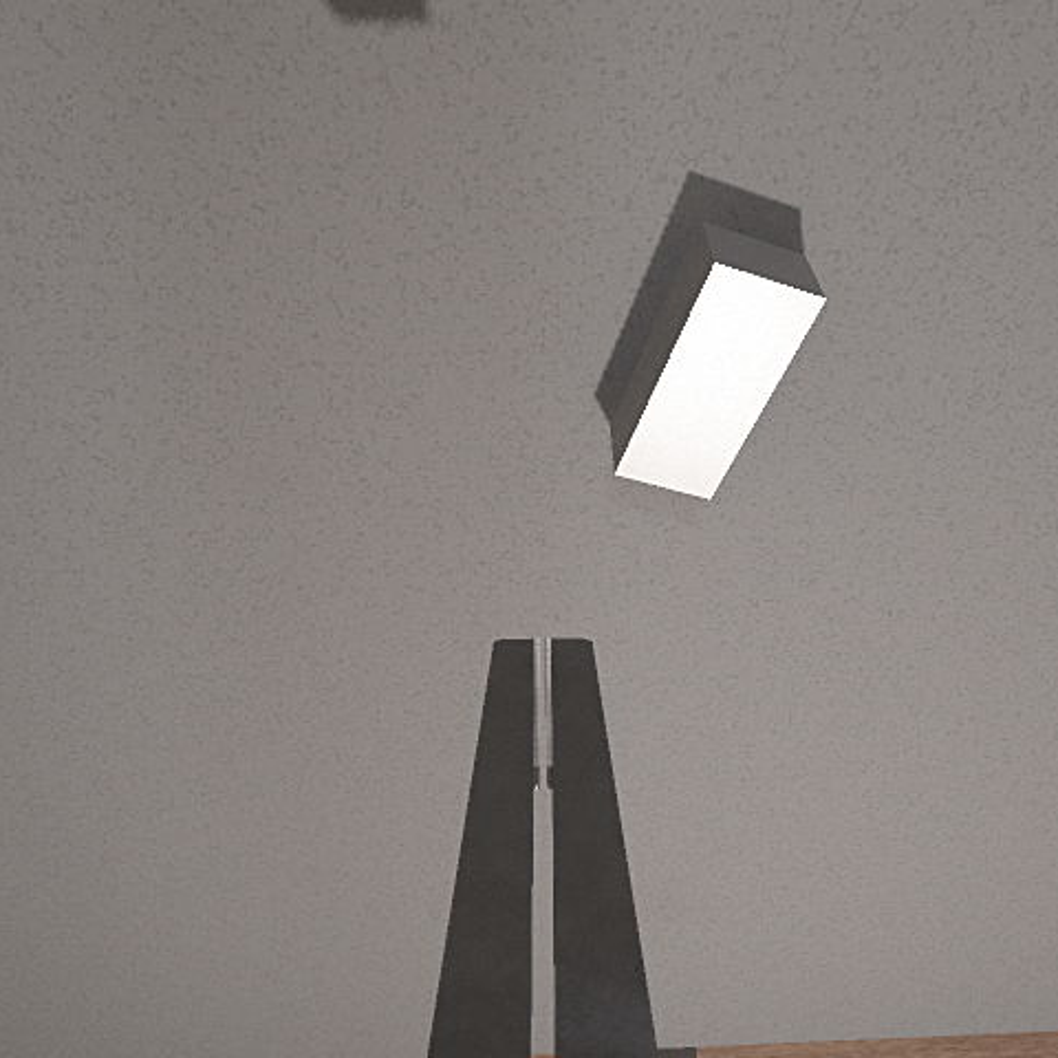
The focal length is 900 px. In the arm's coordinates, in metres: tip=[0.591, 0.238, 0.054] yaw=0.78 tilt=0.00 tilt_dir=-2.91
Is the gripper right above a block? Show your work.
Block: at (713, 360)
Spot straight below the gripper: (543, 301)
Offset right in the image ≈ 0.041 m
Offset up in the image ≈ -0.003 m
Image right, in the arm's axes = (cos(yaw), sin(yaw)) = (cos(0.78), sin(0.78)) = (0.711, 0.703)
Image up, in the arm's axes = (-sin(yaw), cos(yaw)) = (-0.703, 0.711)
Move = offset right × image right + offset up × image up = 0.041 × (0.711, 0.703) + (-0.003) × (-0.703, 0.711) = (0.031, 0.027) m
Target = tip + move = (0.591, 0.238) + (0.031, 0.027) = (0.622, 0.265) m
Distance to move = √(0.031² + 0.027²) = 0.041 m
Lined up (within 0.02 m)? 0.041 ≥ 0.02, so no
